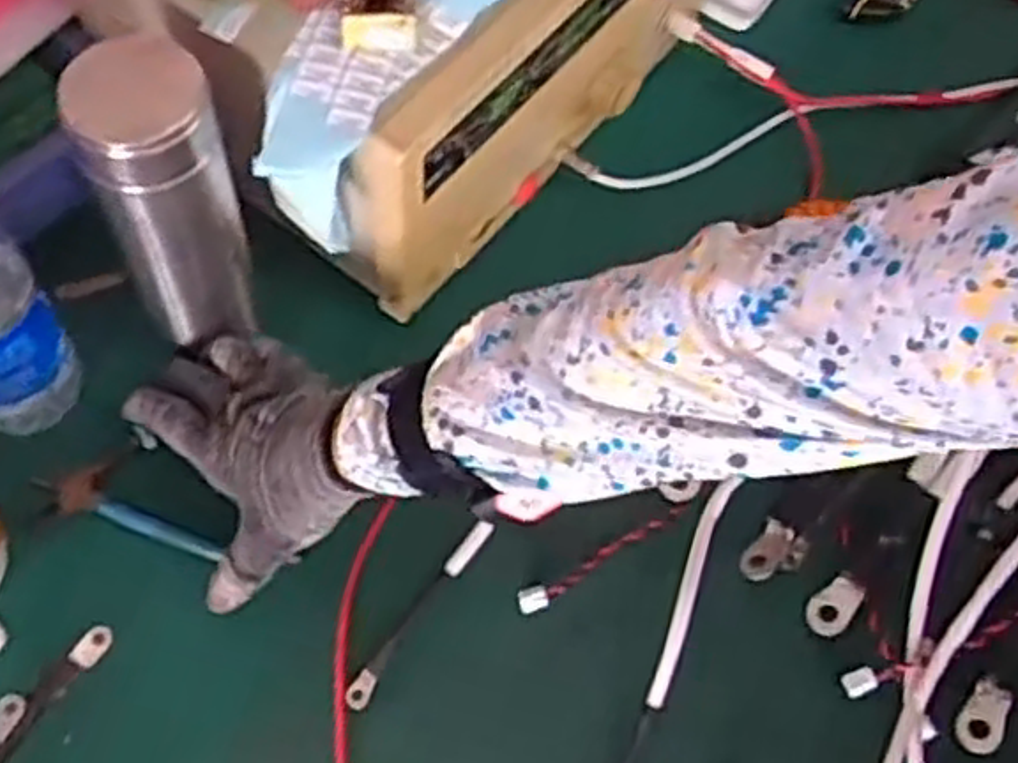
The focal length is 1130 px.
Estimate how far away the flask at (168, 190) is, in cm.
55.0
